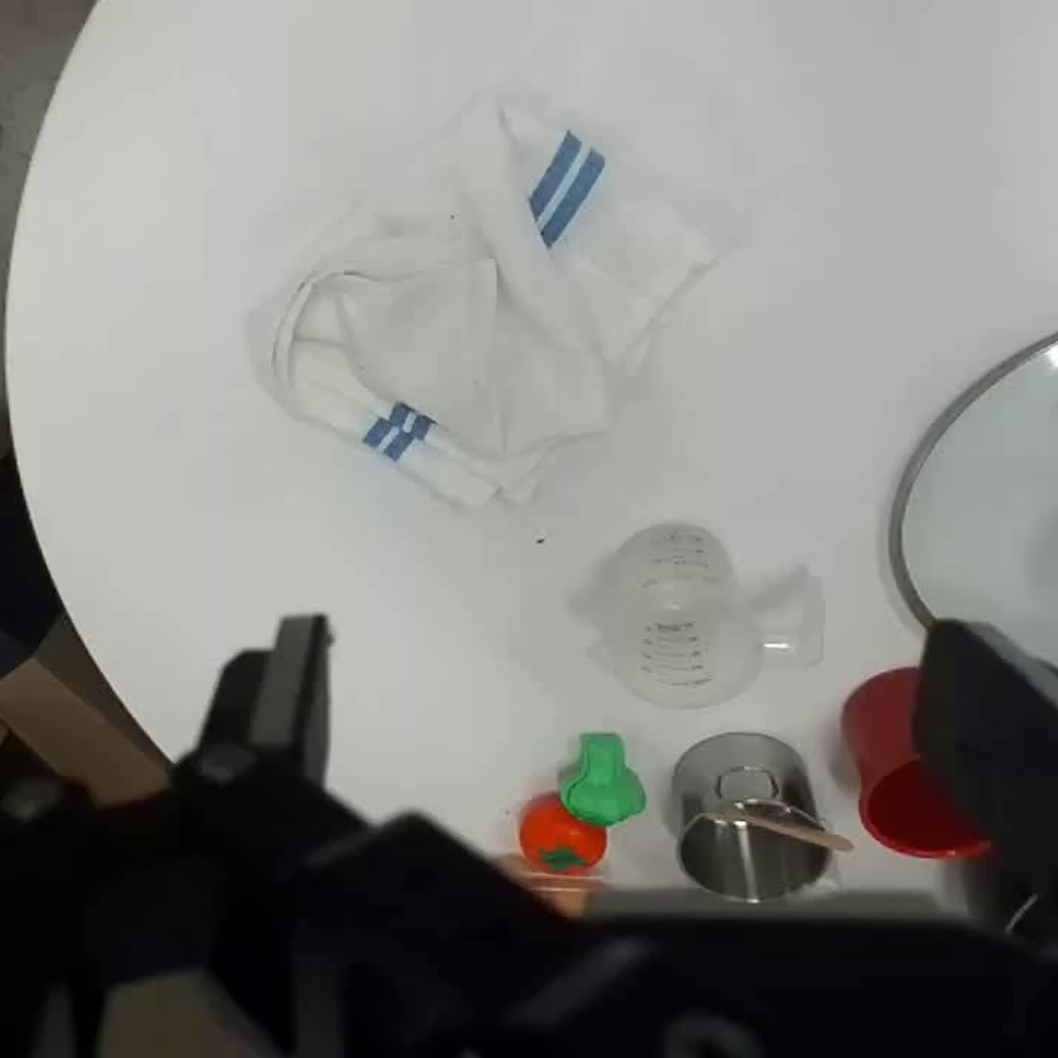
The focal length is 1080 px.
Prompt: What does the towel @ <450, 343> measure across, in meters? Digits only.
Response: 0.212

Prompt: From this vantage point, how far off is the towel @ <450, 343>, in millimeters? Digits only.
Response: 585

